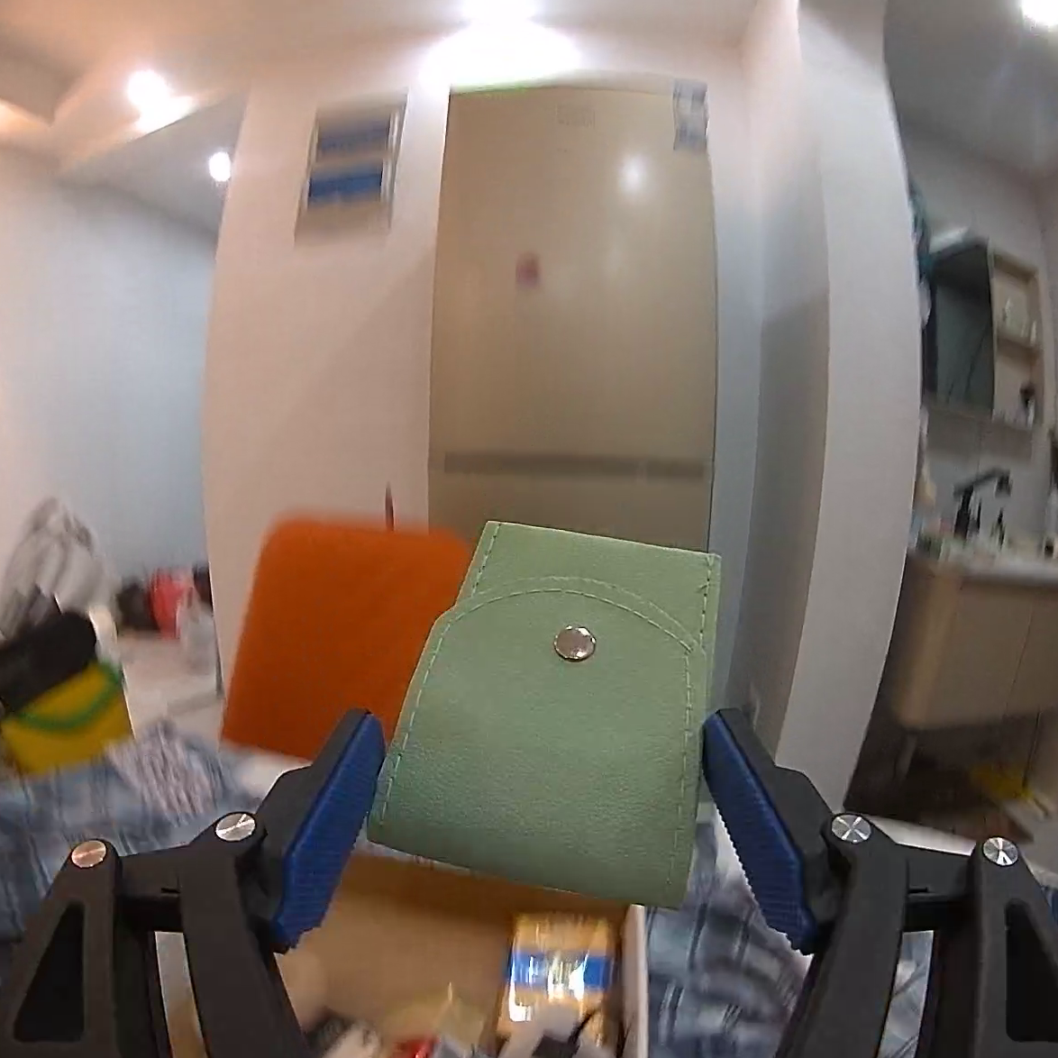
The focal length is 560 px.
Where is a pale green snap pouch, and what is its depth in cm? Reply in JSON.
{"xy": [545, 744], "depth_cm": 11.5}
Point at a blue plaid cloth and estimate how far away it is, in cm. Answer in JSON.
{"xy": [725, 980], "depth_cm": 22.9}
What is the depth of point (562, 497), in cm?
97.8
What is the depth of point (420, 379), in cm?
144.4
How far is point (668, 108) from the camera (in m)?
0.783
